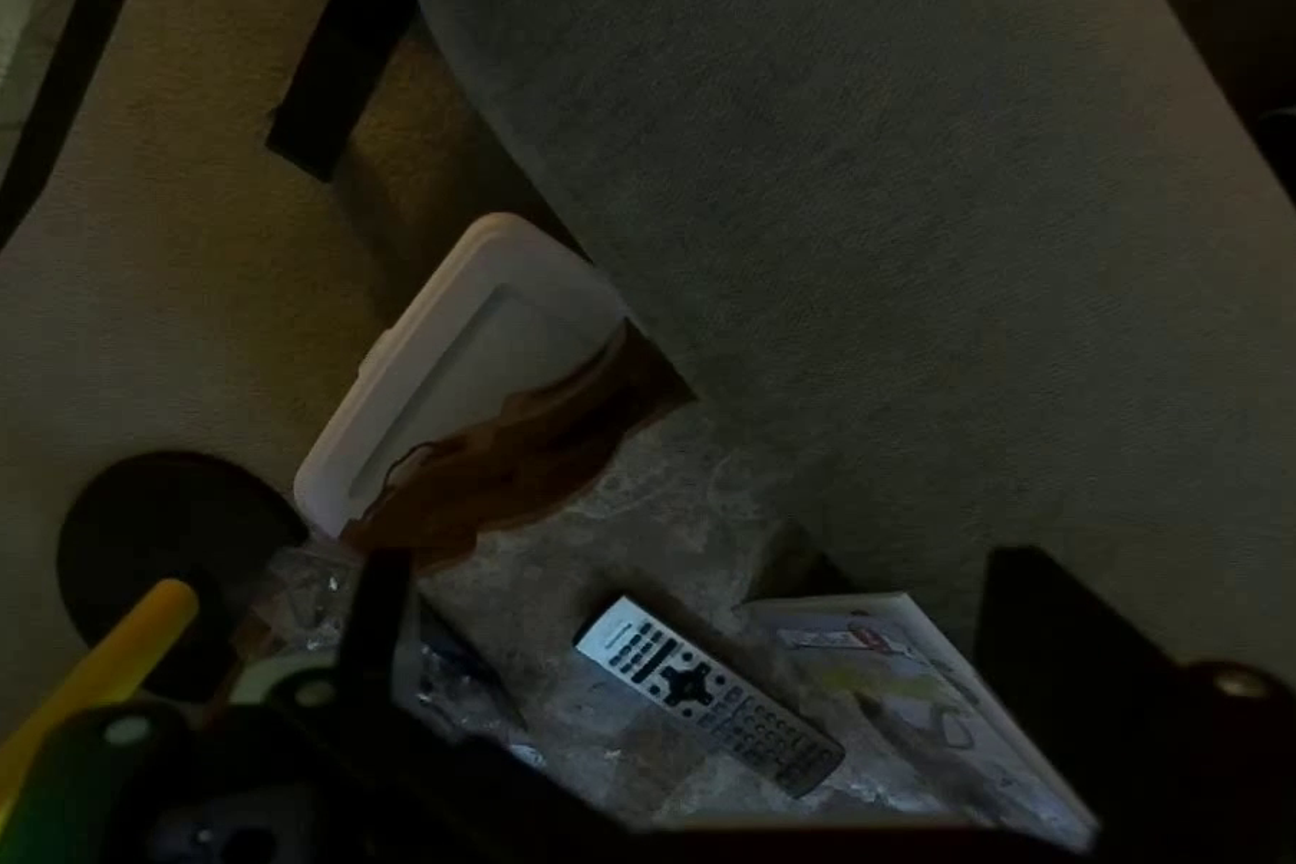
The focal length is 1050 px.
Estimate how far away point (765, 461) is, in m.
0.558
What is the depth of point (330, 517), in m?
1.125
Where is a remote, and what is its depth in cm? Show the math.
Location: (632, 642)
Opposite edges: (595, 619), (825, 777)
Size in the image = sqrt((825 - 595)^2 + (777 - 619)^2) = 279 px
Physical size: about 19.1 cm
Distance = focal length * physical size / size in the image = 1050 * 19.1 / 279 = 71.9 cm
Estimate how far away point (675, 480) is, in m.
0.652
